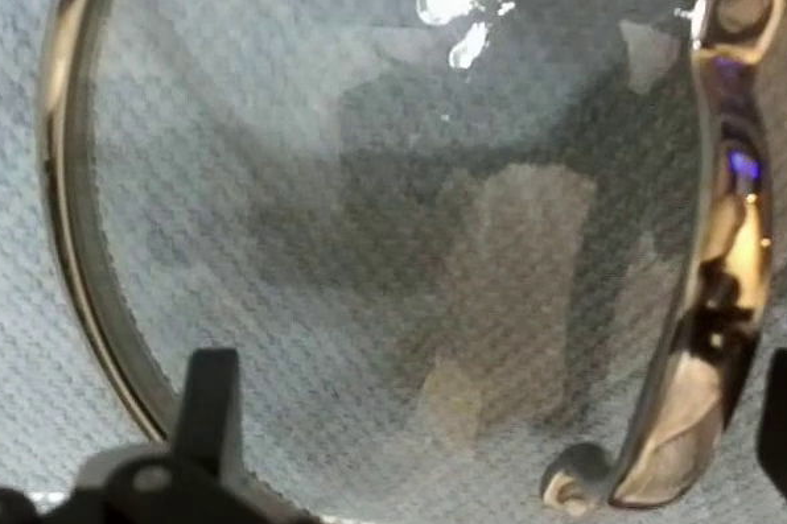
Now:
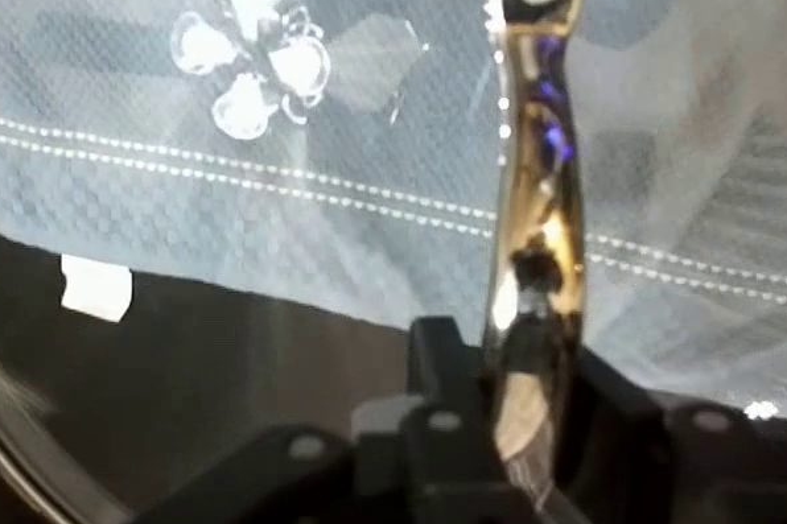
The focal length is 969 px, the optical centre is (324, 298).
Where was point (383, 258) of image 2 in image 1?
out of view
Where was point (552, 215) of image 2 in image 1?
moved
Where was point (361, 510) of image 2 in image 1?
on the gripper
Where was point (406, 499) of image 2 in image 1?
on the gripper
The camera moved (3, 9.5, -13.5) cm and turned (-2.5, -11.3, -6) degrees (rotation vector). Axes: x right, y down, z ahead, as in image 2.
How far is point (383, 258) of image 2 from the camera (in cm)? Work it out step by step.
In image 1: out of view, so can't triangulate
Depth by eye ≈ 40.9 cm
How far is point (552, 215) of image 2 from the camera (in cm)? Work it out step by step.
In image 1: it moved, so can't triangulate
Depth by eye ≈ 14.5 cm
